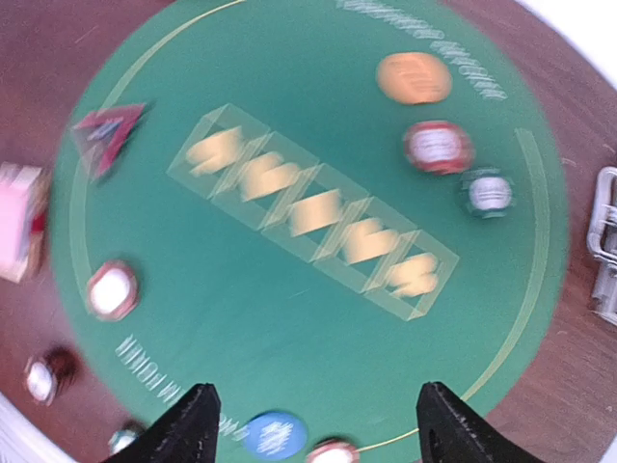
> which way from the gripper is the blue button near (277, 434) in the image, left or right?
left
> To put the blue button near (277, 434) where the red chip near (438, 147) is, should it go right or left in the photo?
right
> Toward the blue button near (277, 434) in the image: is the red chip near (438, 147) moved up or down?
down
